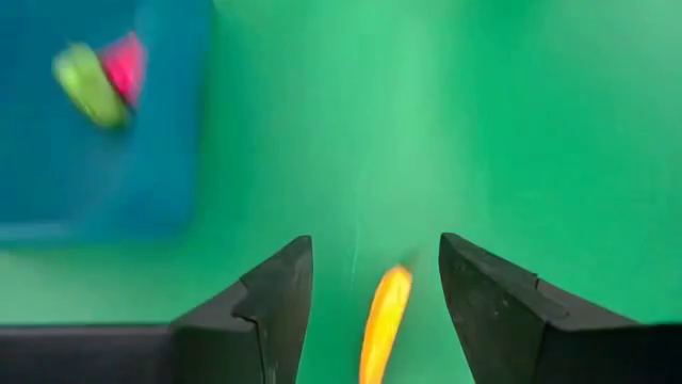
(1) Is the small orange chilli on the left or right of the gripper as seen in the photo?
Solution: Right
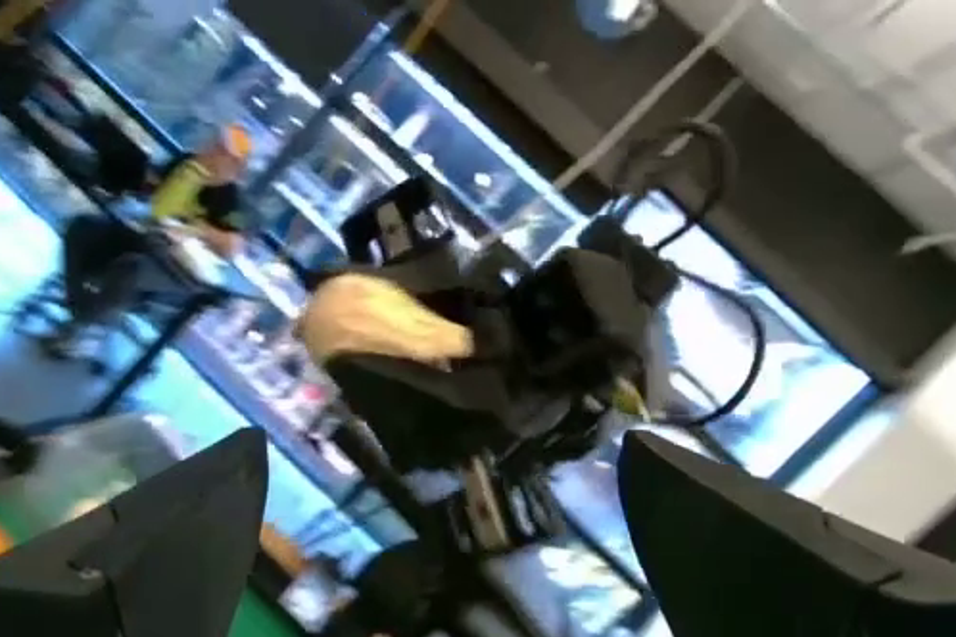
(2) Is the held garlic bulb @ (x=373, y=317) on the left or right of the gripper as seen in the photo?
Solution: Left
